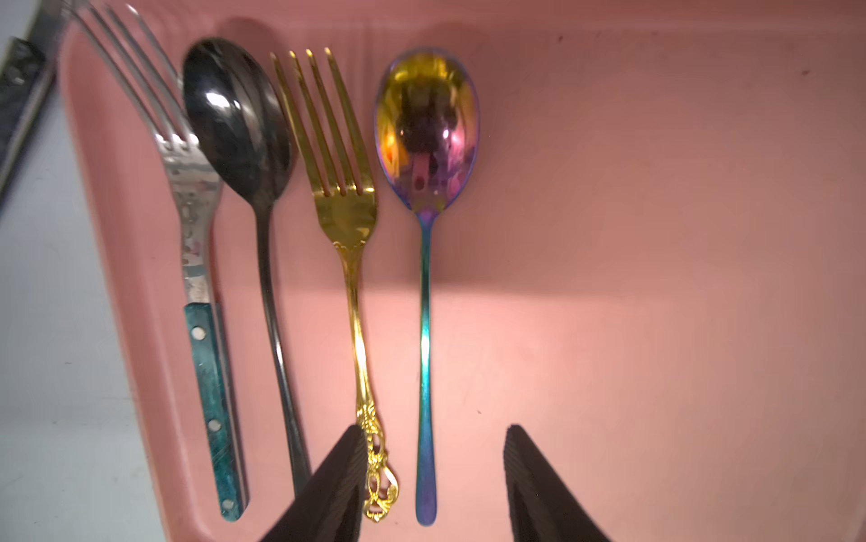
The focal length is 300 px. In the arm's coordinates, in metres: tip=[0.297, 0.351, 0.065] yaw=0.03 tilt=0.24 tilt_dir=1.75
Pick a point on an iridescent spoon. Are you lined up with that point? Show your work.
Iridescent spoon: pixel (425, 329)
Spot straight below the gripper: (440, 355)
Offset right in the picture ~ -0.007 m
Offset up in the picture ~ 0.013 m
Picture right, in the arm's axes = (cos(yaw), sin(yaw)) = (cos(0.03), sin(0.03)) = (1.000, 0.030)
Picture up, in the arm's axes = (-sin(yaw), cos(yaw)) = (-0.030, 1.000)
Move = offset right * picture right + offset up * picture up = -0.007 * (1.000, 0.030) + 0.013 * (-0.030, 1.000) = (-0.007, 0.013) m
Target = tip + move = (0.297, 0.351) + (-0.007, 0.013) = (0.290, 0.364) m
Length of the move = sqrt((-0.007)**2 + 0.013**2) = 0.015 m
Lined up (within 0.02 m)? 0.015 < 0.02, so yes
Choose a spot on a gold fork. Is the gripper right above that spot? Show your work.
Gold fork: pixel (348, 225)
Spot straight below the gripper: (440, 355)
Offset right in the picture ~ -0.040 m
Offset up in the picture ~ 0.058 m
Picture right, in the arm's axes = (cos(yaw), sin(yaw)) = (cos(0.03), sin(0.03)) = (1.000, 0.030)
Picture up, in the arm's axes = (-sin(yaw), cos(yaw)) = (-0.030, 1.000)
Move = offset right * picture right + offset up * picture up = -0.040 * (1.000, 0.030) + 0.058 * (-0.030, 1.000) = (-0.042, 0.057) m
Target = tip + move = (0.297, 0.351) + (-0.042, 0.057) = (0.255, 0.408) m
Length of the move = sqrt((-0.042)**2 + 0.057**2) = 0.071 m
Lined up (within 0.02 m)? 0.071 >= 0.02, so no
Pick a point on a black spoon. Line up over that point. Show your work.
Black spoon: pixel (239, 121)
Spot straight below the gripper: (440, 355)
Offset right in the picture ~ -0.074 m
Offset up in the picture ~ 0.094 m
Picture right, in the arm's axes = (cos(yaw), sin(yaw)) = (cos(0.03), sin(0.03)) = (1.000, 0.030)
Picture up, in the arm's axes = (-sin(yaw), cos(yaw)) = (-0.030, 1.000)
Move = offset right * picture right + offset up * picture up = -0.074 * (1.000, 0.030) + 0.094 * (-0.030, 1.000) = (-0.077, 0.092) m
Target = tip + move = (0.297, 0.351) + (-0.077, 0.092) = (0.220, 0.443) m
Length of the move = sqrt((-0.077)**2 + 0.092**2) = 0.120 m
Lined up before moving (within 0.02 m)? 0.120 >= 0.02, so no
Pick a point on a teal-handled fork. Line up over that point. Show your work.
Teal-handled fork: pixel (196, 234)
Spot straight below the gripper: (440, 355)
Offset right in the picture ~ -0.108 m
Offset up in the picture ~ 0.053 m
Picture right, in the arm's axes = (cos(yaw), sin(yaw)) = (cos(0.03), sin(0.03)) = (1.000, 0.030)
Picture up, in the arm's axes = (-sin(yaw), cos(yaw)) = (-0.030, 1.000)
Move = offset right * picture right + offset up * picture up = -0.108 * (1.000, 0.030) + 0.053 * (-0.030, 1.000) = (-0.110, 0.050) m
Target = tip + move = (0.297, 0.351) + (-0.110, 0.050) = (0.187, 0.401) m
Length of the move = sqrt((-0.110)**2 + 0.050**2) = 0.121 m
Lined up before moving (within 0.02 m)? 0.121 >= 0.02, so no
